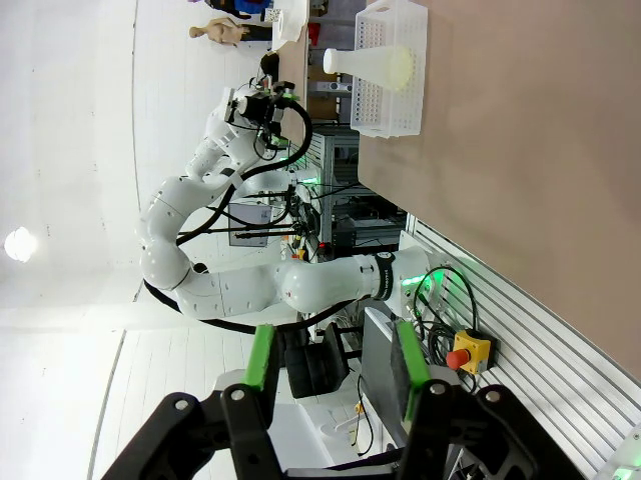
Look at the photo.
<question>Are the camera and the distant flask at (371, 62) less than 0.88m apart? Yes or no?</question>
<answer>Yes.</answer>
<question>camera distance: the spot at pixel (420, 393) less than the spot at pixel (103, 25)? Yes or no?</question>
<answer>Yes.</answer>
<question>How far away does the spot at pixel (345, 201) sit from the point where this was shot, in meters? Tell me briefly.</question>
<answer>2.37m, roughly.</answer>
